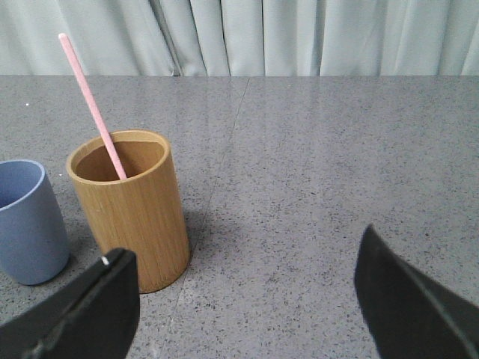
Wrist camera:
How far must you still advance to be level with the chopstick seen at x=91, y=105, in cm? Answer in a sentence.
The along-axis distance from the fingertips to the chopstick seen at x=91, y=105 works out to 21.4 centimeters.
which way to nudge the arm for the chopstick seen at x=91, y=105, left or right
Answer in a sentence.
To grasp the chopstick seen at x=91, y=105, the jaws have to slide left.
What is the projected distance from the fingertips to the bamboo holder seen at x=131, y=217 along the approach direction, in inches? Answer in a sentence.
The fingertips would draw level with the bamboo holder seen at x=131, y=217 after a forward move of 6.4 inches.
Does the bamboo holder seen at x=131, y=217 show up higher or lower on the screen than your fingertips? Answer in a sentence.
The bamboo holder seen at x=131, y=217 is higher in the 2D image.
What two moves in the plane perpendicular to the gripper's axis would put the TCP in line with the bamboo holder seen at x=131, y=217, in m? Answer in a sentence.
To line the gripper up with the bamboo holder seen at x=131, y=217 in its own frame, it should move 0.088 meters left and 0.066 meters down.
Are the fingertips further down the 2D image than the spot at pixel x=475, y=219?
Yes.
